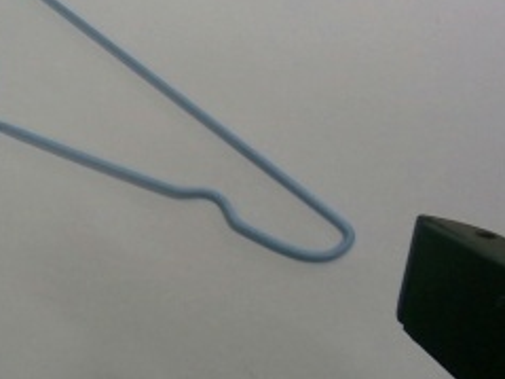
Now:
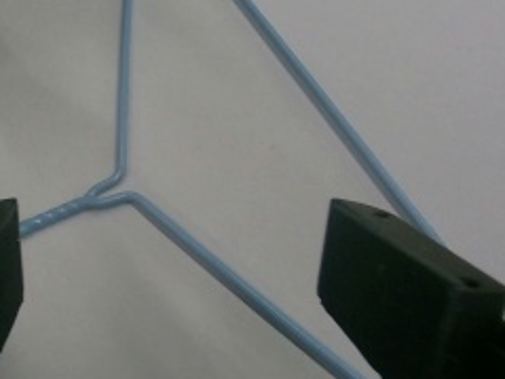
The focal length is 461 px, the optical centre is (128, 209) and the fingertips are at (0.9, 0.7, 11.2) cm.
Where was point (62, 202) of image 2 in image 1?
out of view
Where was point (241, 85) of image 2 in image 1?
[65, 54]
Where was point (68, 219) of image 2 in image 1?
out of view
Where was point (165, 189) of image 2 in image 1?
[20, 116]
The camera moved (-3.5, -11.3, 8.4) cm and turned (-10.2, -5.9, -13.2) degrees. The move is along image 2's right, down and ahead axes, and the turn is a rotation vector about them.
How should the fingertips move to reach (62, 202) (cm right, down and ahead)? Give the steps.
Same point in image 1: out of view, so can't triangulate
Estimated depth ≈ 20.1 cm
Right of the camera = (x - centre x) · depth / focal length = (62 - 128) · 20.1 / 461 = -2.9 cm
Down from the camera = (y - centre y) · depth / focal length = (202 - 209) · 20.1 / 461 = -0.3 cm
Offset = (right, down, depth) - fingertips = (-2.9, -0.3, 20.1) - (0.9, 0.7, 11.2) = (-3.8, -1.0, 8.9) cm
Would closing now pinch that exact spot? no
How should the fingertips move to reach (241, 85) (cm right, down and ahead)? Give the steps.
Same point in image 1: (65, 54)
Lens distortion: small
Without the rotation = (65, 54) rotated by (10.2, 5.9, 13.2) degrees = (159, -48)
Shift in y = -48 - 85 = -133 px
Pixels from centre = -48 - 209 = -257 px
Depth = (focal length · move down - pixels from centre · move ahead) / shift = (461 · (-11.3) - (-257) · 8.4) / (-133) = (-5209.3 - (-2158.8)) / (-133) = -3050.5 / (-133) = 22.9 cm
Right of the camera = (x - centre x) · depth / focal length = (241 - 128) · 22.9 / 461 = 5.6 cm
Down from the camera = (y - centre y) · depth / focal length = (85 - 209) · 22.9 / 461 = -6.2 cm
Offset = (right, down, depth) - fingertips = (5.6, -6.2, 22.9) - (0.9, 0.7, 11.2) = (4.7, -6.9, 11.7) cm
Would closing now pinch that exact spot? no
